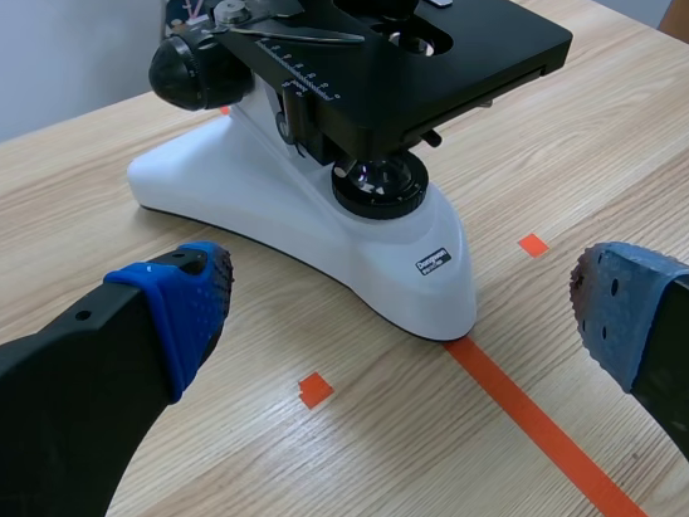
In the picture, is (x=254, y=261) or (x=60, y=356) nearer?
(x=60, y=356)

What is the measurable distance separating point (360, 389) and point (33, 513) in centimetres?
26.8

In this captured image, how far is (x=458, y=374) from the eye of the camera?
332mm

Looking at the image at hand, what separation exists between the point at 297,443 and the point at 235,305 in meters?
0.116

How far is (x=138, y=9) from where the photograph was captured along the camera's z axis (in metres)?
1.452

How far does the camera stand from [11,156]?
479 millimetres

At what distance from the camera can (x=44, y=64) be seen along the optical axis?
1.178 meters

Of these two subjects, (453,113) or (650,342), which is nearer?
(650,342)

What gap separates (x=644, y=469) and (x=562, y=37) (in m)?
0.255

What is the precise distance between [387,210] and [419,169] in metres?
0.041

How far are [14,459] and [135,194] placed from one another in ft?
1.260

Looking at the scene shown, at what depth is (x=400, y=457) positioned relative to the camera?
0.298 metres

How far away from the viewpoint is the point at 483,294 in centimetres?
37.3

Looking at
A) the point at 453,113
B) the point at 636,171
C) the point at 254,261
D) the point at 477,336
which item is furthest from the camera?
the point at 636,171

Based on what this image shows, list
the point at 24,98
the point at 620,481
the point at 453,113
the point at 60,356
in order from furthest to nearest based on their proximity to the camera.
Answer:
the point at 24,98
the point at 620,481
the point at 453,113
the point at 60,356

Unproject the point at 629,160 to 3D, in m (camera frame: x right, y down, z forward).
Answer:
(0.280, -0.096, 0.474)

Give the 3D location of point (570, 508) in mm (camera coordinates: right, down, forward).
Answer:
(131, 146, 277)

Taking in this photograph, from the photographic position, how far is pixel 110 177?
460 mm

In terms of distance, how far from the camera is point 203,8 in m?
1.235

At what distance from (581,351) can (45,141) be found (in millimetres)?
518

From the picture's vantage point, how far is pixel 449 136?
0.497 metres

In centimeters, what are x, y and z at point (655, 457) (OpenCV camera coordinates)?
(19.3, 12.3, 29.4)

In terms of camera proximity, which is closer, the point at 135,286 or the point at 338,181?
the point at 135,286
